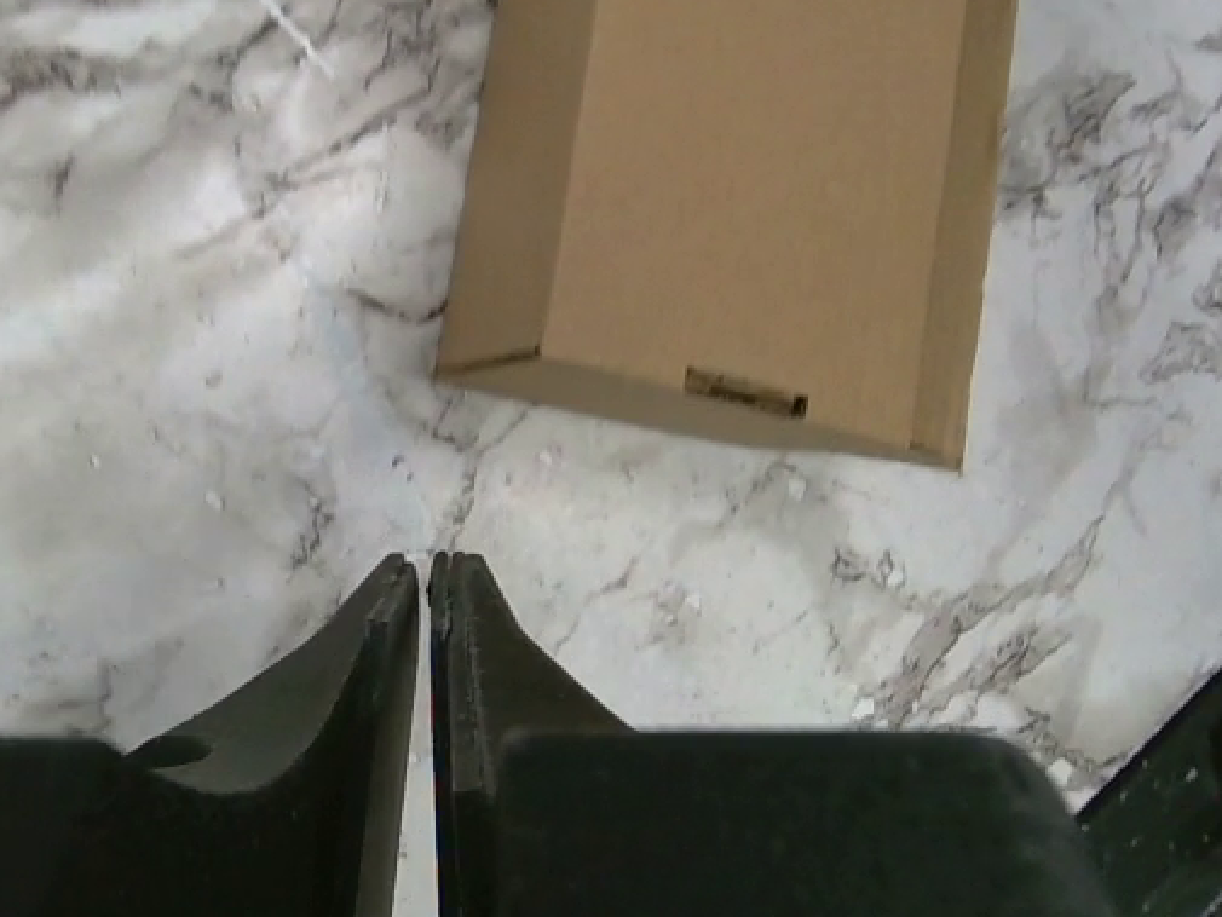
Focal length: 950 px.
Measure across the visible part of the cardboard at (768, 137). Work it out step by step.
Actual size ≈ 11.4 cm
Edges: (483, 102), (994, 166)
Apparent size = √((994 − 483)² + (166 − 102)²) = 515 px
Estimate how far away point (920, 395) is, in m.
0.211
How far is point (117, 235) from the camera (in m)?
0.181
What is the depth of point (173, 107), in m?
0.185
